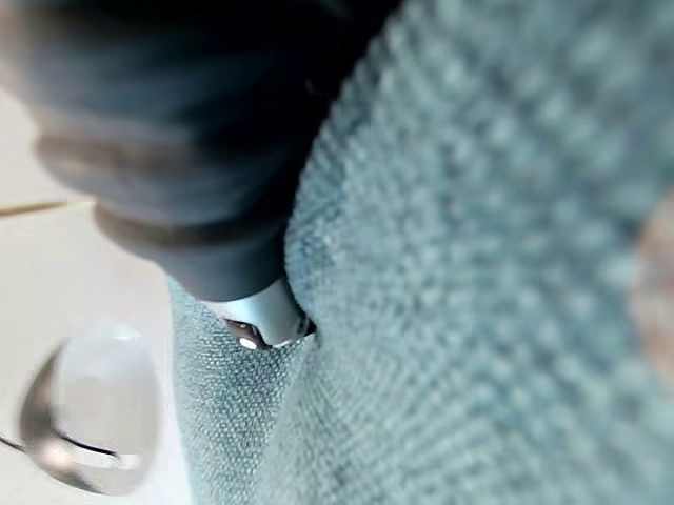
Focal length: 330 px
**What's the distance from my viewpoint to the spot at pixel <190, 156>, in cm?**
4.8

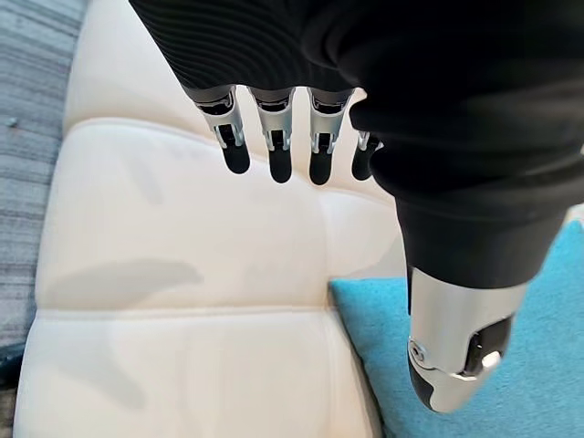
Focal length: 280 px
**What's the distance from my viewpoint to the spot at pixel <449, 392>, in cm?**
7.4

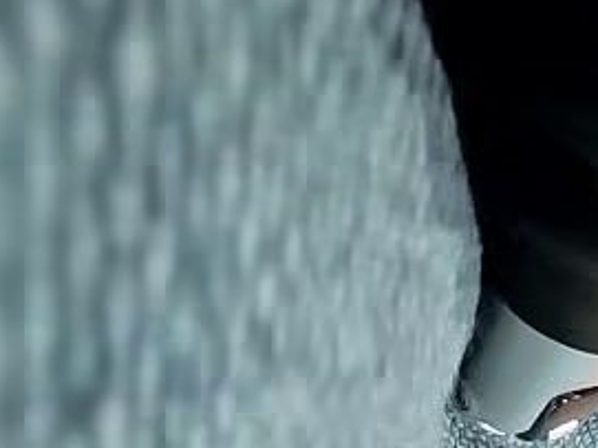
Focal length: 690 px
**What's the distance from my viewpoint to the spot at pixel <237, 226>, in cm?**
6.4

